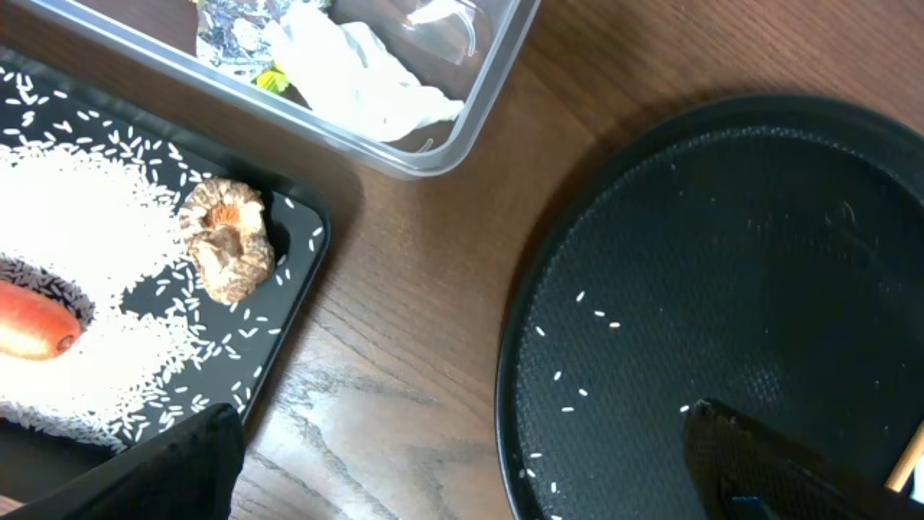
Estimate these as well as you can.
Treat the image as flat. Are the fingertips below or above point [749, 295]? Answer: below
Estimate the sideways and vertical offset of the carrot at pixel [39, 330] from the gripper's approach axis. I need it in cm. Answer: left by 21.1 centimeters, down by 6.0 centimeters
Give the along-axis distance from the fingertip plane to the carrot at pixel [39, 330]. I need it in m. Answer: 0.120 meters
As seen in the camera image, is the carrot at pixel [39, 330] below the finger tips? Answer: no
